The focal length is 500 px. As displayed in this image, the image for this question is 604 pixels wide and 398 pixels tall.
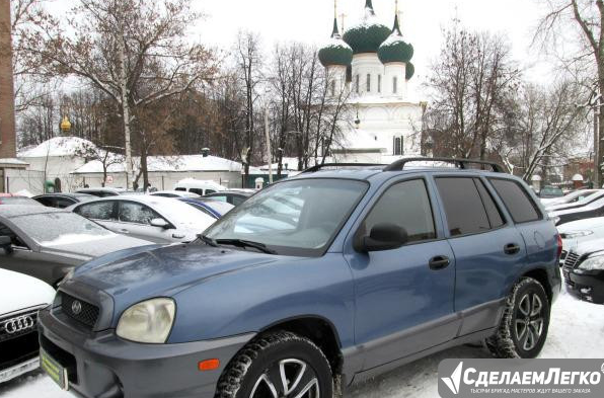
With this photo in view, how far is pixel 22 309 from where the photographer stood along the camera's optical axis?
13.7ft

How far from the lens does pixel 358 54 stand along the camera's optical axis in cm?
6386

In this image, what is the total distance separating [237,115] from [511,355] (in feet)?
146

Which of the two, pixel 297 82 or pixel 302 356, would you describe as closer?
pixel 302 356

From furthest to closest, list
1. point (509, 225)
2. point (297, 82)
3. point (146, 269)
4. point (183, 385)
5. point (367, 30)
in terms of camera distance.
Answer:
point (367, 30), point (297, 82), point (509, 225), point (146, 269), point (183, 385)

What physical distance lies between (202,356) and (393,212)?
1.81 metres

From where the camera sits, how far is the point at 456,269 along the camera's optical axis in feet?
12.7

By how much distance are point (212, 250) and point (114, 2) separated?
72.8 feet

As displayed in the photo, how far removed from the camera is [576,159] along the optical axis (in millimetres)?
36096

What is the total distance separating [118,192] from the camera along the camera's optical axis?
19.4 m

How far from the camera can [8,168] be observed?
31.9m

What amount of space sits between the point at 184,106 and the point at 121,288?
75.0ft

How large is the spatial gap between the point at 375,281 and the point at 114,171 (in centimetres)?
4956

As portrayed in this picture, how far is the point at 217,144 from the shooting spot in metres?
59.8

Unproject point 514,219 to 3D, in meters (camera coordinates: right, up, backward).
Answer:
(1.98, -0.19, -4.70)

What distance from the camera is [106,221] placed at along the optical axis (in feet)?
31.3

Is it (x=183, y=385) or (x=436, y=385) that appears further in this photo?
(x=436, y=385)

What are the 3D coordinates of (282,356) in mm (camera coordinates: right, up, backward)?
(-111, -890, -2837)

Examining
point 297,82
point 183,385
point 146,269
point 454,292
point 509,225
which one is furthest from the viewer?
point 297,82

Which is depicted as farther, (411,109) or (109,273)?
(411,109)

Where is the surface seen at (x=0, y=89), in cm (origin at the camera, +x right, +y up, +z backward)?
(-1891, 687, -3162)

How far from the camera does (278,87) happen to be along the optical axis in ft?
148

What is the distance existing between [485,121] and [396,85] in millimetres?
41190
